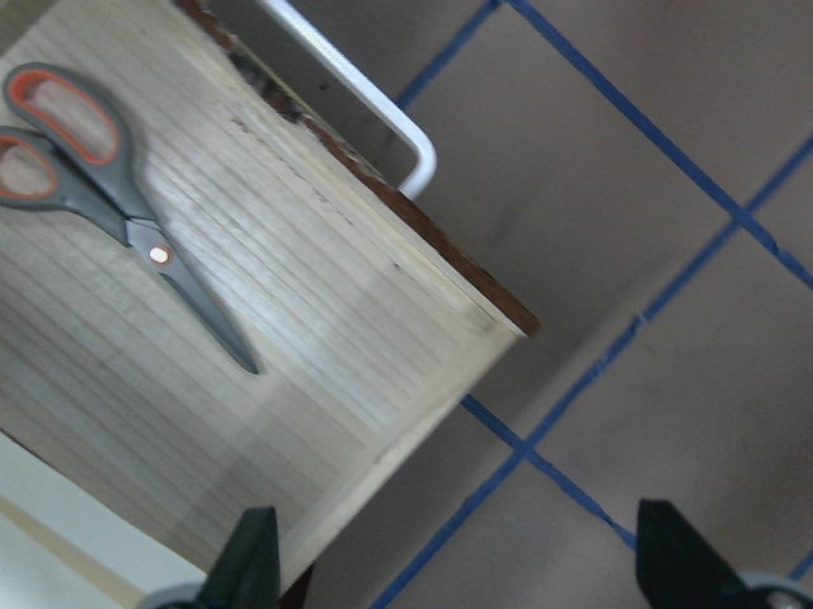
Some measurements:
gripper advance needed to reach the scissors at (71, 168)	16.0 centimetres
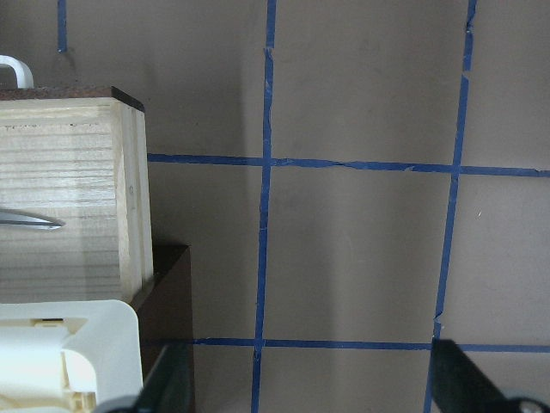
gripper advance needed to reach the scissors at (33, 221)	22.3 centimetres
